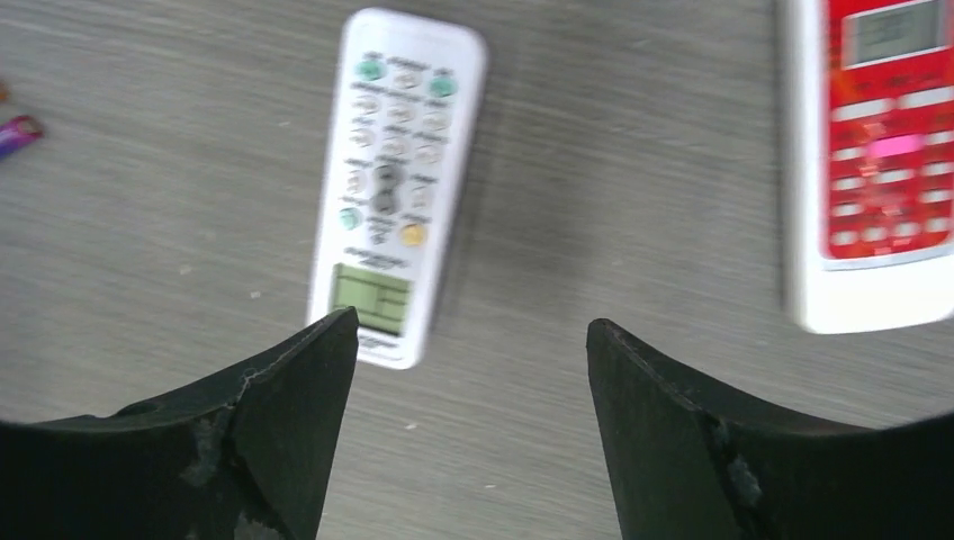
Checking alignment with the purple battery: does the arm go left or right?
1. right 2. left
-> 2
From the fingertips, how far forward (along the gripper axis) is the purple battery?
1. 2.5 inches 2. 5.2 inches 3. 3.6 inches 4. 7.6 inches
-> 3
